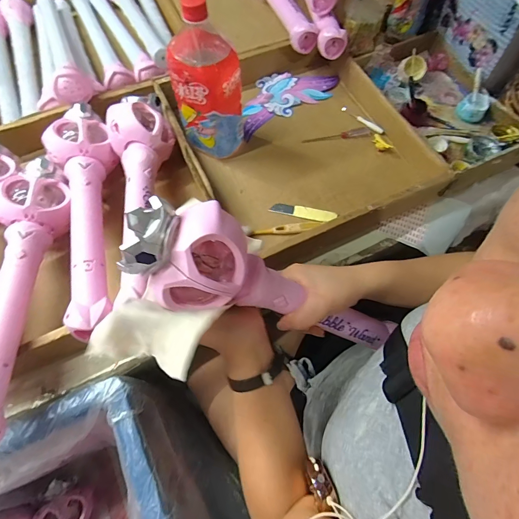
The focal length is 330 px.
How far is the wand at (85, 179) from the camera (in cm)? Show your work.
Edges: (75, 105), (99, 322)
True size parallel to the image plane ≈ 29.6 cm
Size in the image = √((99 - 75)² + (322 - 105)²) = 218 px
Depth = focal length × true size / size in the image = 330 × 29.6 / 218 = 44.8 cm
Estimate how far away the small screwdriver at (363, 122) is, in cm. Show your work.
Edges: (341, 107), (384, 134)
True size parallel to the image plane ≈ 9.1 cm
Size in the image = √((384 - 341)² + (134 - 107)²) = 51 px
Depth = focal length × true size / size in the image = 330 × 9.1 / 51 = 58.9 cm
